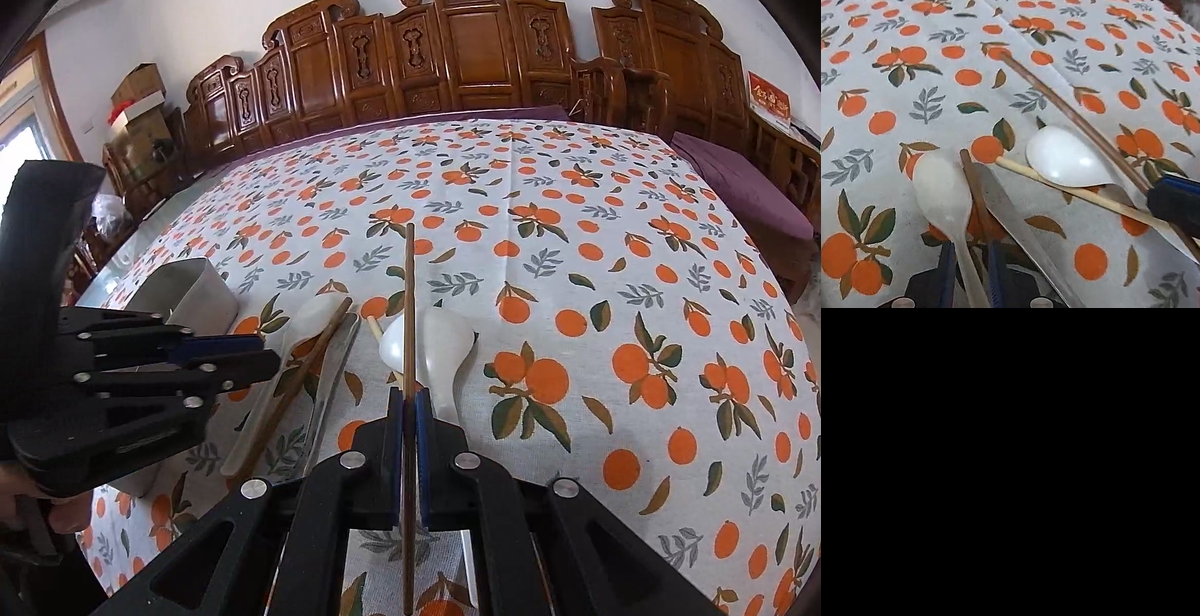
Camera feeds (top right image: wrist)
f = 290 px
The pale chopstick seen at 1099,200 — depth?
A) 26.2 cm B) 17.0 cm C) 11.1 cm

B) 17.0 cm

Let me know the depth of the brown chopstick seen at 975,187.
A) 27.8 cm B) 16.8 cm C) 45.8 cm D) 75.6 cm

B) 16.8 cm

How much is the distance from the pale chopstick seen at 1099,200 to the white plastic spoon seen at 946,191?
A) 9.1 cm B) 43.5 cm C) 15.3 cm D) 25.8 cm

A) 9.1 cm

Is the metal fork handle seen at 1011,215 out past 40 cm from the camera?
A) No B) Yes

A) No

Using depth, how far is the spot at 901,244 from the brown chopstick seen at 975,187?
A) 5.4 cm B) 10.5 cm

A) 5.4 cm

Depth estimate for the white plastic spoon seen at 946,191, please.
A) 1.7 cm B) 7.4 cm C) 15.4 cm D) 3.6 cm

C) 15.4 cm

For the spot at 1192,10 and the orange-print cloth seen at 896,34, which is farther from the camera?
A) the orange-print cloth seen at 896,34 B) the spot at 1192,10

B) the spot at 1192,10

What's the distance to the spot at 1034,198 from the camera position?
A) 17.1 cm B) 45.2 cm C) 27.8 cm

A) 17.1 cm

